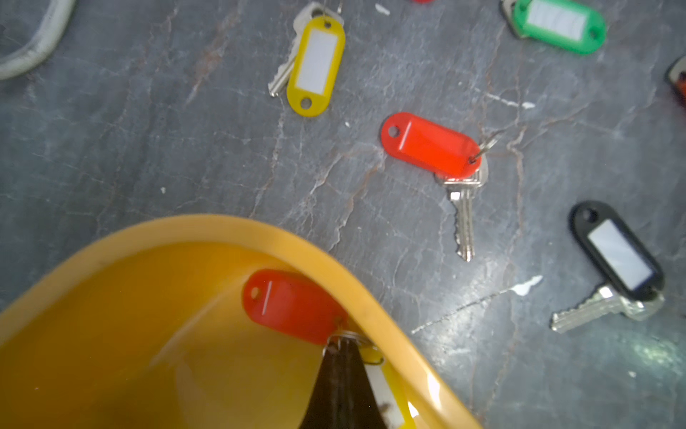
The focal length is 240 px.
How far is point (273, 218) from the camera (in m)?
0.118
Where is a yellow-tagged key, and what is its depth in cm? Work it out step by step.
Position in the image: (318, 60)
Edge pixels: (295, 60), (337, 72)
Apparent size = √((337 - 295)² + (72 - 60)²) = 44 px
Physical size ≈ 2.2 cm
Distance from the camera = focal length × physical size / apparent size = 240 × 2.2 / 44 = 12.0 cm
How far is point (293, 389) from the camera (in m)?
0.108
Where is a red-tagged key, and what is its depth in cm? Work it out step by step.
Position in the image: (434, 148)
Edge pixels: (382, 127), (480, 165)
Apparent size = √((480 - 382)² + (165 - 127)²) = 105 px
Physical size ≈ 5.0 cm
Distance from the camera = focal length × physical size / apparent size = 240 × 5.0 / 105 = 11.4 cm
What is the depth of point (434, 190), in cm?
11.9
